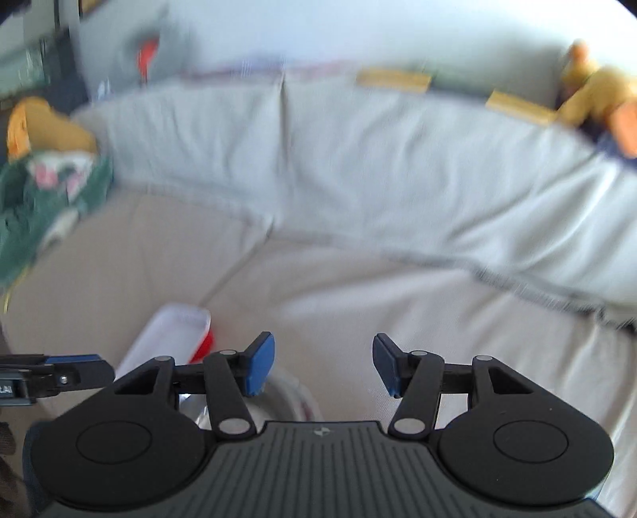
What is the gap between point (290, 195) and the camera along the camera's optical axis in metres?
0.581

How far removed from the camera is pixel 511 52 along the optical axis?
1.334 feet

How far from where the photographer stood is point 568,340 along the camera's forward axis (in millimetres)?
333

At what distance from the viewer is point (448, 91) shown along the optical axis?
351 millimetres

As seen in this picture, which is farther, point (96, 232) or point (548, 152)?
point (96, 232)

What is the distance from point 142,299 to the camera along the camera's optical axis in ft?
1.425

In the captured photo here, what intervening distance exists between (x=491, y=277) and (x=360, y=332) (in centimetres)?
24.9

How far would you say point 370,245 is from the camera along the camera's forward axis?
0.503 m

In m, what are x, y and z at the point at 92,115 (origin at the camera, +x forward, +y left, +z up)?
(0.715, 0.824, 0.549)

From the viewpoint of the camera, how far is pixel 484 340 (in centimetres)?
35.3

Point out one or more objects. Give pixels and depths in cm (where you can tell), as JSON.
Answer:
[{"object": "yellow soft toy", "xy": [597, 100]}, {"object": "green patterned cloth", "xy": [44, 199]}, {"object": "white rectangular dish", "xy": [175, 331], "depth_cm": 39.8}]

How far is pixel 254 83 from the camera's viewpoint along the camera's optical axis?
479mm

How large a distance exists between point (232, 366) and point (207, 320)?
0.305 m

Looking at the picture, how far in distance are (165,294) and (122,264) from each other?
0.144m

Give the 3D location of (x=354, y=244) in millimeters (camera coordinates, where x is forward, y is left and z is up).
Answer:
(508, -55, 42)

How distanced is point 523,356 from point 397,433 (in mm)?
384

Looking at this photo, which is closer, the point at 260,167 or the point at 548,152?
the point at 548,152

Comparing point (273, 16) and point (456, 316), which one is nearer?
point (456, 316)
